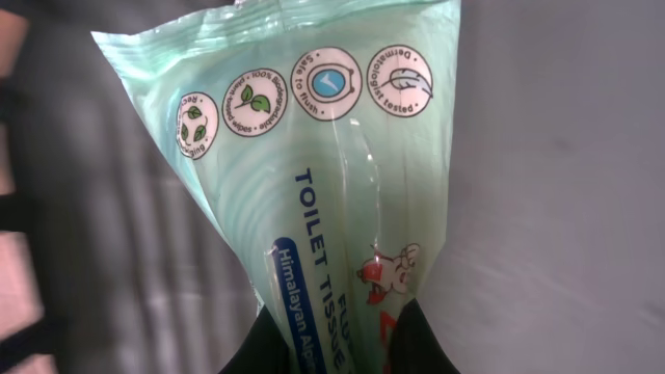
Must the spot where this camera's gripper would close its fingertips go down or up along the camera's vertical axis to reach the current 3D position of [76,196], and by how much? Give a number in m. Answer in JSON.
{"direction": "up", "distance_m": 0.030}

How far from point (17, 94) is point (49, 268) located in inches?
2.94

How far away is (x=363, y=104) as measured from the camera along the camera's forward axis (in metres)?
0.086

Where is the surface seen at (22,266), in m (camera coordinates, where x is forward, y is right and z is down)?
(0.148, -0.138, 0.035)

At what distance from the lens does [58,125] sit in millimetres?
137

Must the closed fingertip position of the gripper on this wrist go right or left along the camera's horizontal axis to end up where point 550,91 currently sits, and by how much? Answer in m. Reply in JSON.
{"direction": "right", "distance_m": 0.067}

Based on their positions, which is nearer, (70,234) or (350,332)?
(350,332)

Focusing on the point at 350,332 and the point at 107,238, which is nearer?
the point at 350,332

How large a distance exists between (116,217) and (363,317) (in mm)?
122

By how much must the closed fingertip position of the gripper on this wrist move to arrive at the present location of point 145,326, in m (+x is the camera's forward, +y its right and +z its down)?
(0.055, -0.083, 0.028)

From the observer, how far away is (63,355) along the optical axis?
0.154 meters

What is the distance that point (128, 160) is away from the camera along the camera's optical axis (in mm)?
138

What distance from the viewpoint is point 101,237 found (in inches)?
5.68

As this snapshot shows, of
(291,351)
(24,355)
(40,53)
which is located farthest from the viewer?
(24,355)

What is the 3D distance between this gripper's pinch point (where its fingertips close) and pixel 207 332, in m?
0.083

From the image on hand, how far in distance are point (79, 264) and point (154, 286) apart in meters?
0.034

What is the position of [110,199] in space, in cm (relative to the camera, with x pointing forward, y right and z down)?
(14.1, -9.4, 0.5)

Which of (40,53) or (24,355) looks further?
(24,355)

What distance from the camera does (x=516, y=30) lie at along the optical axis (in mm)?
100

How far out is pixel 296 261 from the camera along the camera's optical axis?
72 mm

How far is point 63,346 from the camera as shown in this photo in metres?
0.153

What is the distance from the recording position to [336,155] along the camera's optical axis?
0.083 metres

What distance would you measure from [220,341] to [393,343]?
0.111 meters

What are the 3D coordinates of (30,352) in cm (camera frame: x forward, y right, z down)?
(15.4, -14.0, 7.6)

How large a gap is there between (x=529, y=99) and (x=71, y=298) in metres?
0.199

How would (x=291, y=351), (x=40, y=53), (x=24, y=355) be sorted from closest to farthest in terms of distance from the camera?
(x=291, y=351) < (x=40, y=53) < (x=24, y=355)

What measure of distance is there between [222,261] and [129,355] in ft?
0.214
